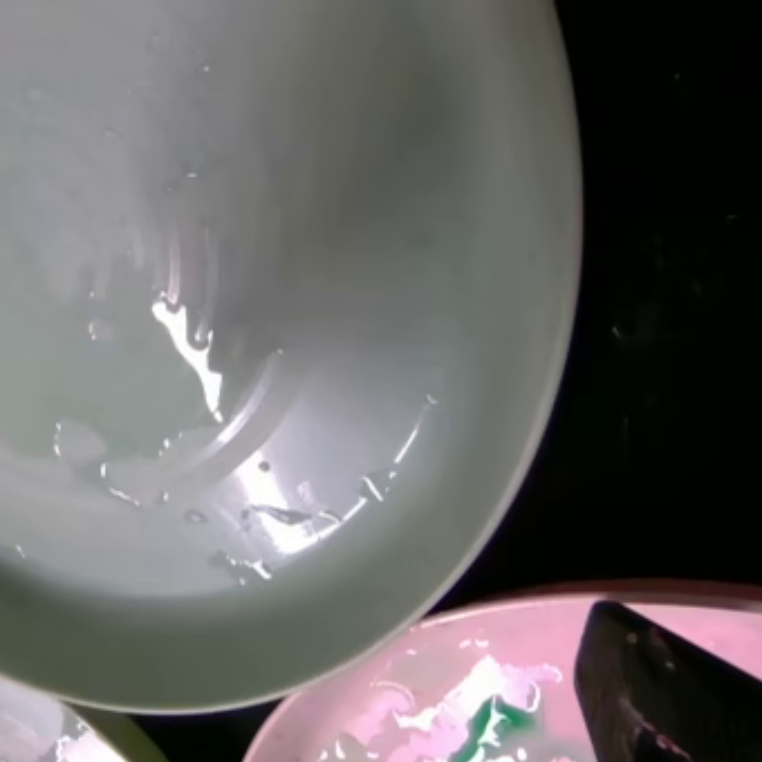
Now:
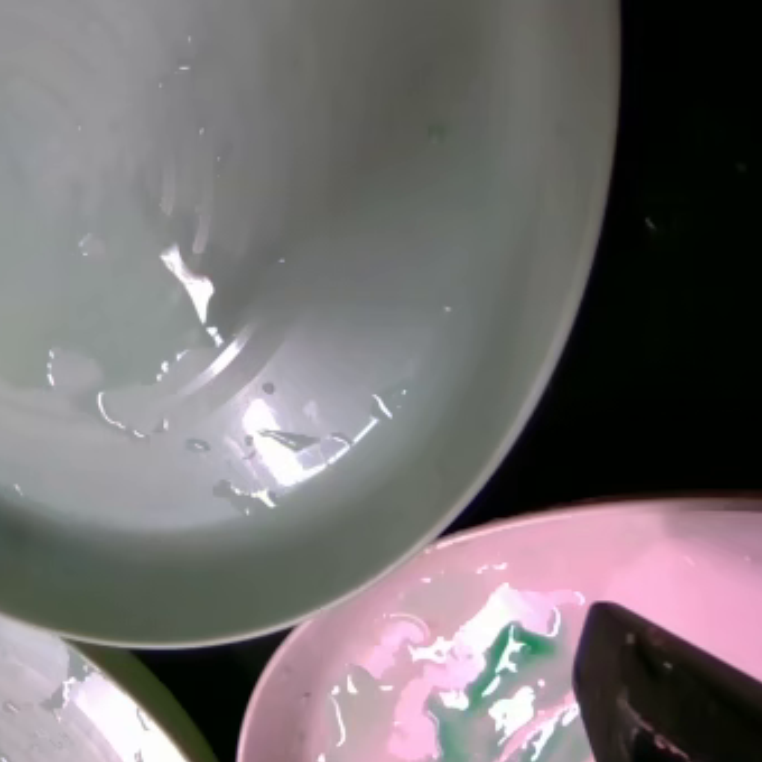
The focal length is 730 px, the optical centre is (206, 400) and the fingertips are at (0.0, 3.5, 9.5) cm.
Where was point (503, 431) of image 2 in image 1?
[487, 514]
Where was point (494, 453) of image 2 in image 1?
[479, 535]
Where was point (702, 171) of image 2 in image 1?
[665, 288]
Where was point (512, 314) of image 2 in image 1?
[492, 410]
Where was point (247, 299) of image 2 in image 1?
[248, 381]
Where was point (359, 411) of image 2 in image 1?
[349, 491]
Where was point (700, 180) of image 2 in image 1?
[663, 296]
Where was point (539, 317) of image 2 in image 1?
[519, 408]
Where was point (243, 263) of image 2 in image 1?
[244, 349]
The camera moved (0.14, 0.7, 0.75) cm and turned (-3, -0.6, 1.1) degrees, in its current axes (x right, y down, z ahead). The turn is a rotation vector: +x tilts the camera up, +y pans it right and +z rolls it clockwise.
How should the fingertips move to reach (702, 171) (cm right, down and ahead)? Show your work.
Same point in image 1: (665, 288)
Lens distortion: small
With the camera's turn undone = (665, 288) rotated by (3, 0.6, -1.1) degrees = (678, 239)
Shift in y = 239 - 171 = 68 px
Pixels from centre = 239 - 400 = -161 px
Depth = (focal length · move down - pixels from centre · move ahead) / shift = (730 · 0.7 - (-161) · 0.75) / 68 = (511 - (-120.75)) / 68 = 631.75 / 68 = 9.3 cm
Right of the camera = (x - centre x) · depth / focal length = (702 - 206) · 9.3 / 730 = 6.3 cm
Down from the camera = (y - centre y) · depth / focal length = (171 - 400) · 9.3 / 730 = -2.9 cm
From the fingertips = (right, down, depth) - fingertips = (6.3, -2.9, 9.3) - (0.0, 3.5, 9.5) = (6.3, -6.4, -0.2) cm
Would the fingertips close on that exact spot? no
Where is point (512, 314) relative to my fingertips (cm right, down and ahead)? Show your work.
Same point in image 1: (492, 410)
Lens distortion: small
With the camera's turn undone = (492, 410) rotated by (3, 0.6, -1.1) degrees = (501, 366)
Shift in y = 366 - 314 = 52 px
Pixels from centre = 366 - 400 = -34 px
Depth = (focal length · move down - pixels from centre · move ahead) / shift = (730 · 0.7 - (-34) · 0.75) / 52 = (511 - (-25.5)) / 52 = 536.5 / 52 = 10.3 cm
Right of the camera = (x - centre x) · depth / focal length = (512 - 206) · 10.3 / 730 = 4.3 cm
Down from the camera = (y - centre y) · depth / focal length = (314 - 400) · 10.3 / 730 = -1.2 cm
From the fingertips = (right, down, depth) - fingertips = (4.3, -1.2, 10.3) - (0.0, 3.5, 9.5) = (4.3, -4.7, 0.8) cm
Would the fingertips close on that exact spot? no
